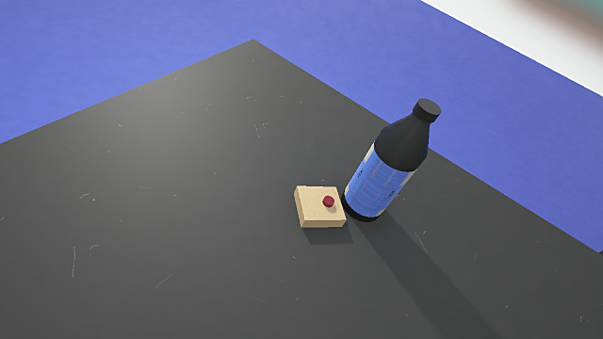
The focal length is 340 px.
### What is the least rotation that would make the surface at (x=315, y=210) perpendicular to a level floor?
90 degrees

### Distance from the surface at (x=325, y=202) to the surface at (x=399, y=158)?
13cm

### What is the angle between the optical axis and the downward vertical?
45 degrees

